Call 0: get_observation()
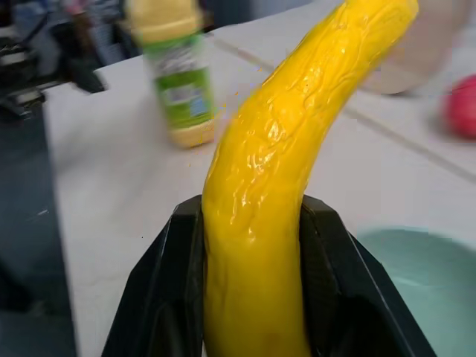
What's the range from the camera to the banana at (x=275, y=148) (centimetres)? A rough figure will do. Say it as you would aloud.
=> Seven centimetres
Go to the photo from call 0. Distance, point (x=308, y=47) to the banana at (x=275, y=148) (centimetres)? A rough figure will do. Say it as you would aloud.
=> Three centimetres
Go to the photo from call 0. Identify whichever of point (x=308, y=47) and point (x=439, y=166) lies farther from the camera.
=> Point (x=439, y=166)
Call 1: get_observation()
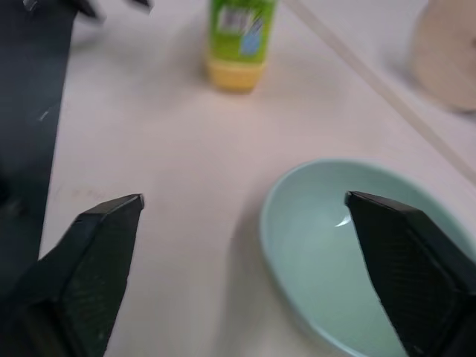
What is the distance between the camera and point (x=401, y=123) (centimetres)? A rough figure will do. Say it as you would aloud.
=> Thirty-two centimetres
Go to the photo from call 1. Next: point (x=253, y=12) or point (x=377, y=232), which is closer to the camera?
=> Point (x=377, y=232)
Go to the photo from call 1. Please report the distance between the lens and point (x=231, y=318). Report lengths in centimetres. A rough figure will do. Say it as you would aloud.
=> Eighteen centimetres
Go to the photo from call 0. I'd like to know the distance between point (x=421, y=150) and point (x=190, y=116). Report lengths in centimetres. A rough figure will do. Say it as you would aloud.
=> Twenty-five centimetres
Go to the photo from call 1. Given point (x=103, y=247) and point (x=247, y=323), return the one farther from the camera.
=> Point (x=247, y=323)
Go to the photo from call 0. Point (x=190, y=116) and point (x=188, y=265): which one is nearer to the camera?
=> Point (x=188, y=265)
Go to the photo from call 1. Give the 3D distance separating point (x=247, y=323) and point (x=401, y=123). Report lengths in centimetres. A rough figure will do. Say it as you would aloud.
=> Twenty-seven centimetres
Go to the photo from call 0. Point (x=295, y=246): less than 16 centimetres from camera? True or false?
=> True
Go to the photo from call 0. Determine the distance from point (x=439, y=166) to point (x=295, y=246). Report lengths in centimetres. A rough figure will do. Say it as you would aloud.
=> Thirty centimetres
